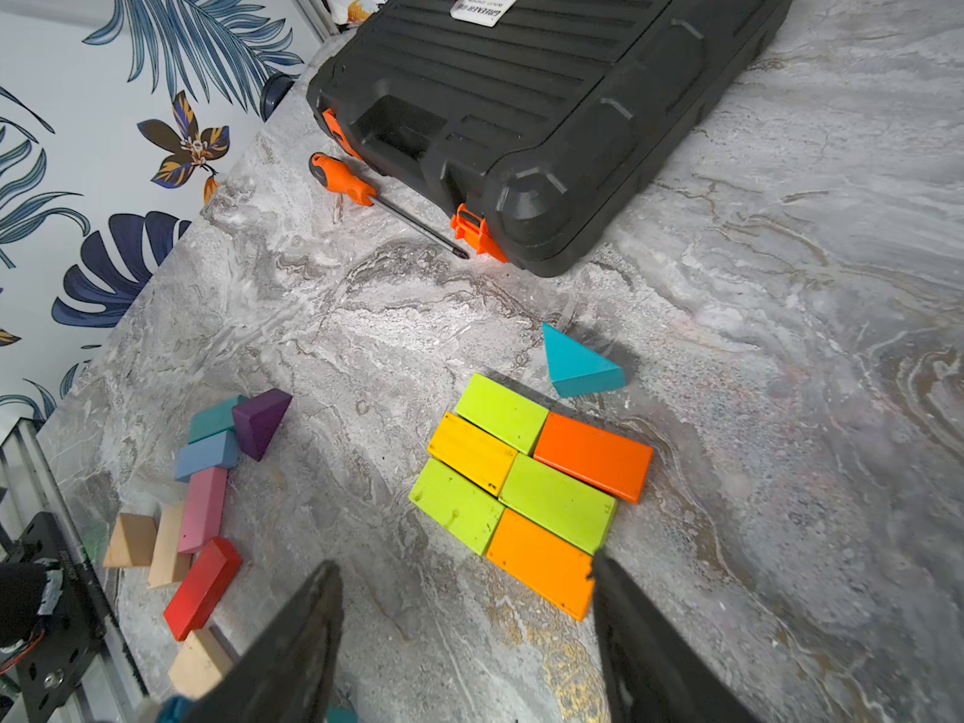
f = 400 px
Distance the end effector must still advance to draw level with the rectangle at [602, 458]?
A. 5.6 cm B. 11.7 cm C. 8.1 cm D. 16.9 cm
B
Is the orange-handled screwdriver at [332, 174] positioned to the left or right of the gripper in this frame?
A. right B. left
B
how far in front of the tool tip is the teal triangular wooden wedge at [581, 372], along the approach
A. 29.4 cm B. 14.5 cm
B
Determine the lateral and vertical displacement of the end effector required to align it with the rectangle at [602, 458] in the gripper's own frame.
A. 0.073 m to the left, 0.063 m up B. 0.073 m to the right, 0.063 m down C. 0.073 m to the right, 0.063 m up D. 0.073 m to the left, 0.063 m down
B
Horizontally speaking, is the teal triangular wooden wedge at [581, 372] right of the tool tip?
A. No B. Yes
B
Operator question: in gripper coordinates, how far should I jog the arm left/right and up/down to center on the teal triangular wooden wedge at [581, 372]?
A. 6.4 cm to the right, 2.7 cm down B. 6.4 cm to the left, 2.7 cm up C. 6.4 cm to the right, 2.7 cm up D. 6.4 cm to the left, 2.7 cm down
A
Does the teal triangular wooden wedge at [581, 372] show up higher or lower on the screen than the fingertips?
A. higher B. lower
A
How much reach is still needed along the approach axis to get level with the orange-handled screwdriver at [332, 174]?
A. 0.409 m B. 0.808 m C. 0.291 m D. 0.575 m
A
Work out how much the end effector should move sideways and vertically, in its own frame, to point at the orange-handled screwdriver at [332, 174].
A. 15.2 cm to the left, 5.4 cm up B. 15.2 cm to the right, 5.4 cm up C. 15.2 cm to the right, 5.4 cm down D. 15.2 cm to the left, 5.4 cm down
A
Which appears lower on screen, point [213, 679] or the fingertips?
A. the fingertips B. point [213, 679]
B
